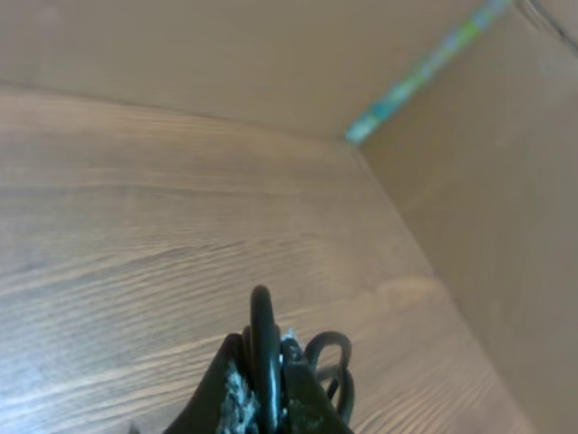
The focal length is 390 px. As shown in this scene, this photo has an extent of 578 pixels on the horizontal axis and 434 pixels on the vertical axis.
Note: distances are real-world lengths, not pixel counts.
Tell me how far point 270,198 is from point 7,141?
0.382 m

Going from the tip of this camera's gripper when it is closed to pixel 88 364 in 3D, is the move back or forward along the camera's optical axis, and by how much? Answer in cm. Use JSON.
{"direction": "forward", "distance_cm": 26.3}

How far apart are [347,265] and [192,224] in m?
0.299

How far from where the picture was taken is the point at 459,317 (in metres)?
0.838

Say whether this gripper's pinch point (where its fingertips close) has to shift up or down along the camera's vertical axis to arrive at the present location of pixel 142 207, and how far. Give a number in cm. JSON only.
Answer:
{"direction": "up", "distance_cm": 4.5}

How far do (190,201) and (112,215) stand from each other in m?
0.119

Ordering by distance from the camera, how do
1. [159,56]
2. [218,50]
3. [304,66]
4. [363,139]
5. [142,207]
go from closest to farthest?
1. [142,207]
2. [159,56]
3. [218,50]
4. [304,66]
5. [363,139]

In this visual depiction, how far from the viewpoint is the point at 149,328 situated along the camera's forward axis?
1.361ft

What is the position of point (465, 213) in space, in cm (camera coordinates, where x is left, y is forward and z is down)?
(-37.1, 84.3, -0.6)

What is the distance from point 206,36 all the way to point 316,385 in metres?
0.579

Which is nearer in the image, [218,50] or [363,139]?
[218,50]

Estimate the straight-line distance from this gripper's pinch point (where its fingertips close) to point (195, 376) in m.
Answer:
0.362

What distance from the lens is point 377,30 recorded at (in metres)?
0.712

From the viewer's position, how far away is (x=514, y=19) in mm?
761

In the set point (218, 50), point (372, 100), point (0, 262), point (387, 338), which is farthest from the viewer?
point (372, 100)

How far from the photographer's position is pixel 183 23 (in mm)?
521

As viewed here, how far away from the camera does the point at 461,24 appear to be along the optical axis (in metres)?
0.813

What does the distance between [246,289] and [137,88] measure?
340 mm

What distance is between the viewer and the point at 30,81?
1.598ft

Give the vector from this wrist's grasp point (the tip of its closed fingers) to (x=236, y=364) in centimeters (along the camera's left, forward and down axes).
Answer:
(0.5, -1.7, -0.4)

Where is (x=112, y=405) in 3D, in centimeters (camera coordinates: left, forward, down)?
(16.3, 35.1, 17.4)

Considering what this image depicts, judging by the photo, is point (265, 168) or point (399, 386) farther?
point (265, 168)

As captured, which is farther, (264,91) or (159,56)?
(264,91)

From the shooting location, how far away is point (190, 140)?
0.630 meters

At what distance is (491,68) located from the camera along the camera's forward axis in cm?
79.5

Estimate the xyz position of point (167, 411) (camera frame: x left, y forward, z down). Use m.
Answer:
(0.120, 0.379, 0.192)

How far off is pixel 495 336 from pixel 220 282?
0.611 m
